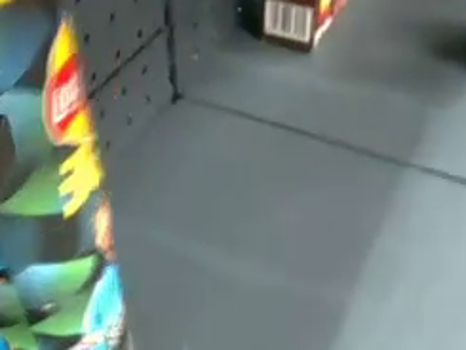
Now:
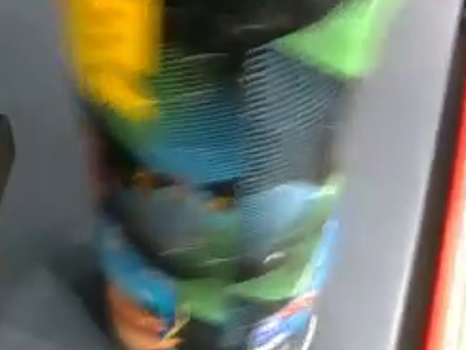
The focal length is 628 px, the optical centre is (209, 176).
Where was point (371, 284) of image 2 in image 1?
out of view
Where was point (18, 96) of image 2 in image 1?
out of view
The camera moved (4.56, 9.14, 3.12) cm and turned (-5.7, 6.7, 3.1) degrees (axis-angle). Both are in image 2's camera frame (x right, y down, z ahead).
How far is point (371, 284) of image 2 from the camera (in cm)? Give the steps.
Match in image 1: out of view, so can't triangulate
Estimated depth ~ 21.7 cm
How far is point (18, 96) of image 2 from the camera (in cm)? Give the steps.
Match in image 1: out of view, so can't triangulate
Estimated depth ~ 27.6 cm
